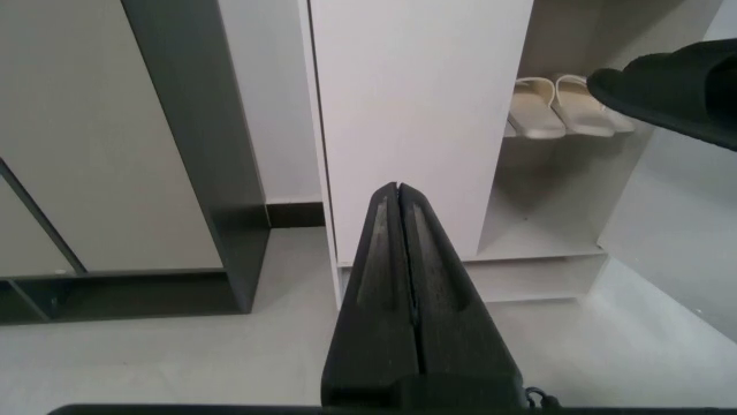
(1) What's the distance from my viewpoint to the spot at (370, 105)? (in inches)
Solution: around 20.7 inches
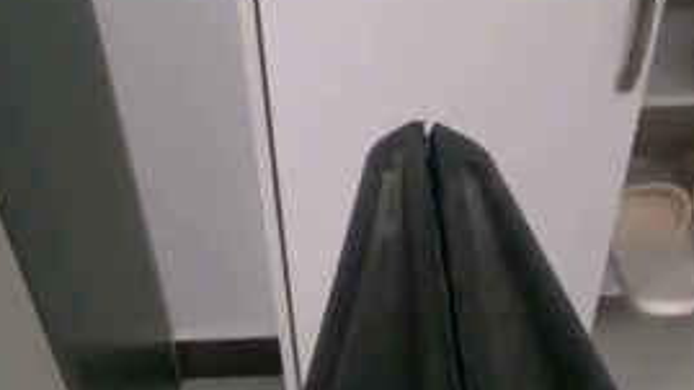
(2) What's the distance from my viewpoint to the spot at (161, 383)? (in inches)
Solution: around 43.9 inches
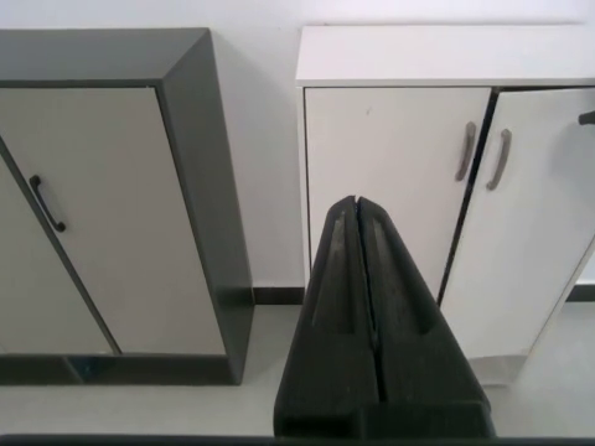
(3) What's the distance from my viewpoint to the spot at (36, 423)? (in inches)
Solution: around 42.3 inches
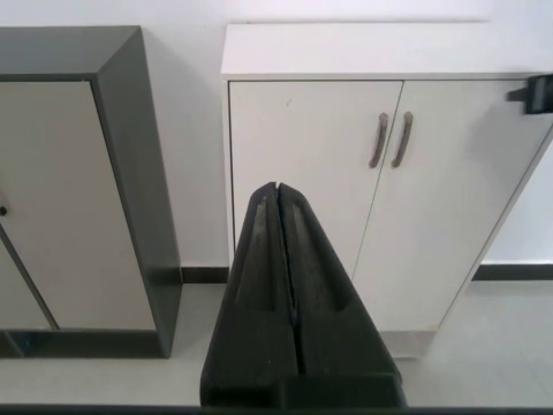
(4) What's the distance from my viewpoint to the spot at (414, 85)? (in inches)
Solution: around 23.9 inches
